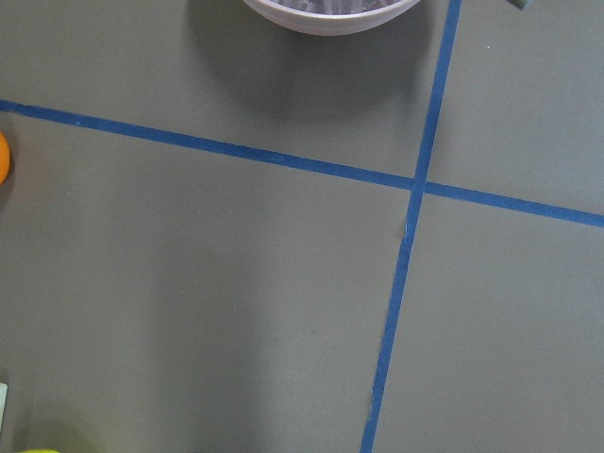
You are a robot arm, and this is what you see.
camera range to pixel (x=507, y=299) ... 37 centimetres
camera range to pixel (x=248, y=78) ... 36 centimetres
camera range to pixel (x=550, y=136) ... 37 centimetres
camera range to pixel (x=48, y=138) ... 36 centimetres
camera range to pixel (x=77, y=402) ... 37 centimetres
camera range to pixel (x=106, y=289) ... 36 centimetres
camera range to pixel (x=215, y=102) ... 36 centimetres
